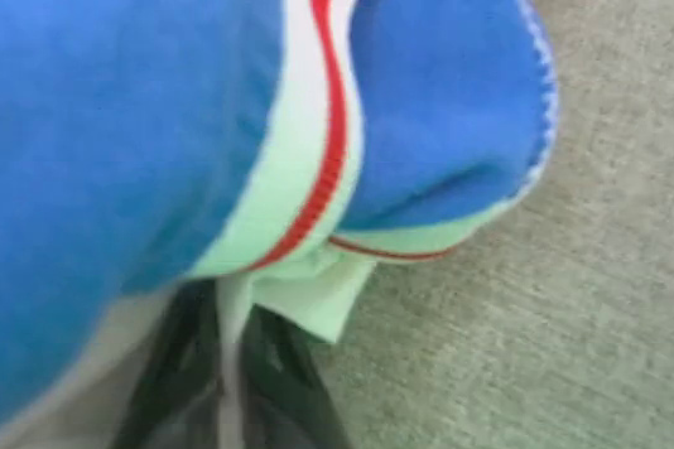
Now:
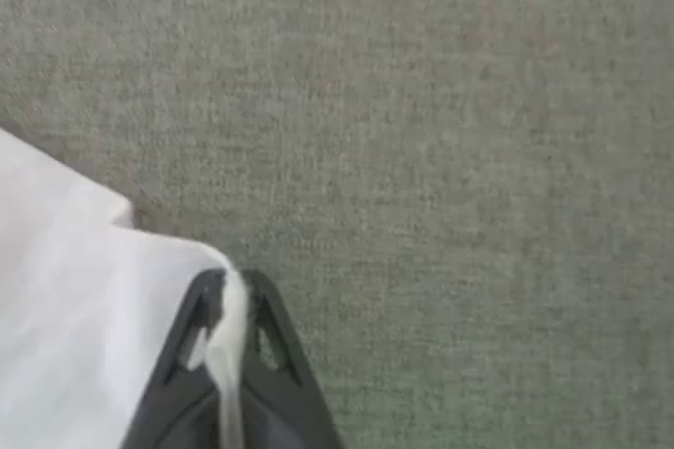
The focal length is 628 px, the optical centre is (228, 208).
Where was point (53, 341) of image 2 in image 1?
out of view
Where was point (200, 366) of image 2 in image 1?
on the gripper
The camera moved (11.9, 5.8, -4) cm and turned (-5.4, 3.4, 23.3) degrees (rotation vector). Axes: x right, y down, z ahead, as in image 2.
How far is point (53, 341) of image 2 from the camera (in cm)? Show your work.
Same point in image 1: out of view, so can't triangulate
Depth ≈ 11.4 cm
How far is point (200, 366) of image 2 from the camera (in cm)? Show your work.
Same point in image 1: it moves with the camera, so can't triangulate
Depth ≈ 8.2 cm
